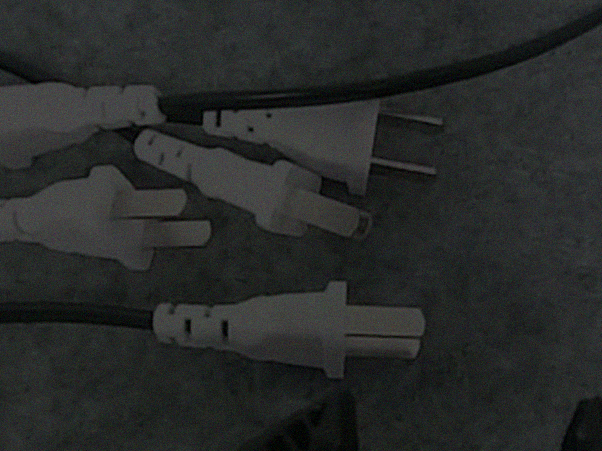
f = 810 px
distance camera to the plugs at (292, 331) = 6.2 in
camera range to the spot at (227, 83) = 8.0 in
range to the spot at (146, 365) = 7.0 in
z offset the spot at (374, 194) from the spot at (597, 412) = 2.7 in
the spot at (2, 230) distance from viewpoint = 7.3 in
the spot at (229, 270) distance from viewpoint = 7.3 in
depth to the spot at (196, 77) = 8.0 in
